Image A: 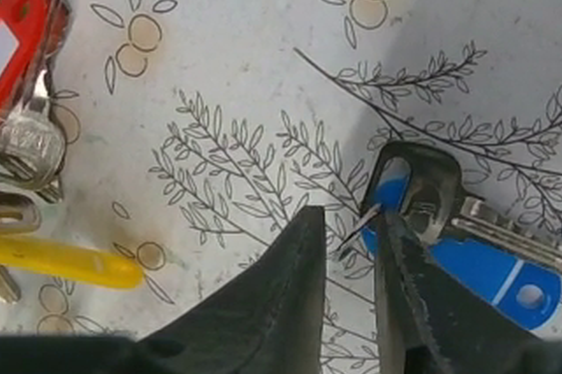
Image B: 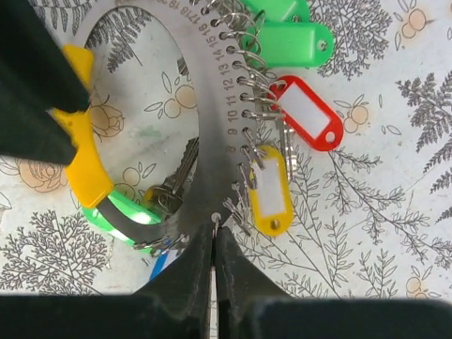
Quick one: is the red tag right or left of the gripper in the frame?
right
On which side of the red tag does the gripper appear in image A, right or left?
right
